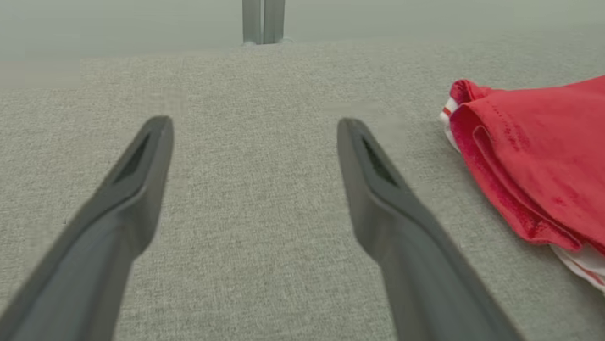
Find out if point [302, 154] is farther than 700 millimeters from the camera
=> No
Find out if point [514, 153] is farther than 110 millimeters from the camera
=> Yes
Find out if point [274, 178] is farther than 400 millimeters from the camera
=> No
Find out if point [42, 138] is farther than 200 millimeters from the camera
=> Yes
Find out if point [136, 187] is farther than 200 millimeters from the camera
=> No
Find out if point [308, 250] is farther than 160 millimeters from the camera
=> Yes
